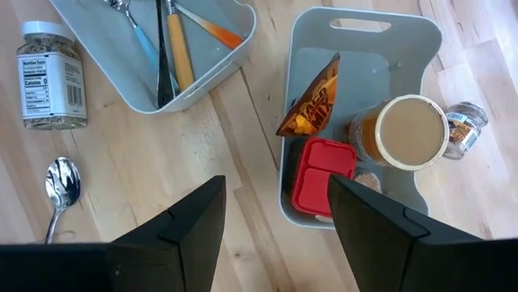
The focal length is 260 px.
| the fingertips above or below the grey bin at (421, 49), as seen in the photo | below |
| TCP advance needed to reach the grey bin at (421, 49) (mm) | 176 |
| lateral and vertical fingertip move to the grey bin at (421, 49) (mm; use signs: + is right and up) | [+150, +53] |
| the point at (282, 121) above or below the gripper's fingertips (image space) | above |
